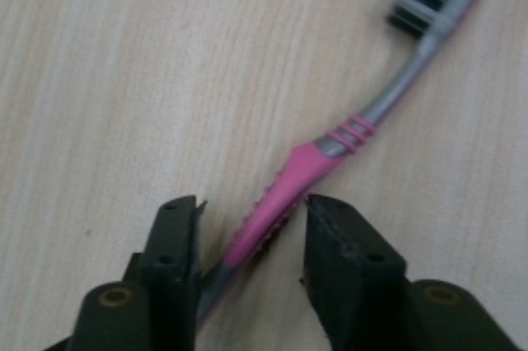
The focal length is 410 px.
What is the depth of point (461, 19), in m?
0.11
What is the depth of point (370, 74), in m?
0.11
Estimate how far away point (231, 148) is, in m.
0.12
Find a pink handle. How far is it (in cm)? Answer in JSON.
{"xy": [308, 167], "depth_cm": 9.4}
